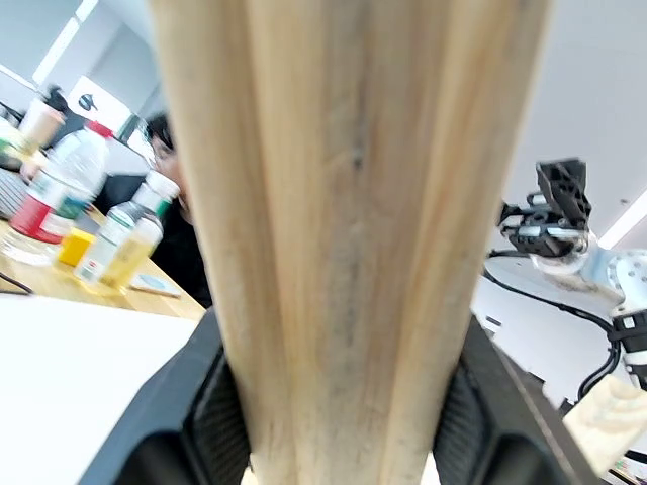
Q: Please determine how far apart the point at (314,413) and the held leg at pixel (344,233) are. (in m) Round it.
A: It comes to 0.04 m.
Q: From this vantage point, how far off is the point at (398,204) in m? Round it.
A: That's 0.05 m.
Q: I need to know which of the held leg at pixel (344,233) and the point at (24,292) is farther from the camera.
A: The point at (24,292) lies farther out.
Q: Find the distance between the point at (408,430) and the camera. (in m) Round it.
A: 0.07 m or so.
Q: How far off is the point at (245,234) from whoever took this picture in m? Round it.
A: It's about 0.05 m away.
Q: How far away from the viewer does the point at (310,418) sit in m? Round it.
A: 0.06 m.
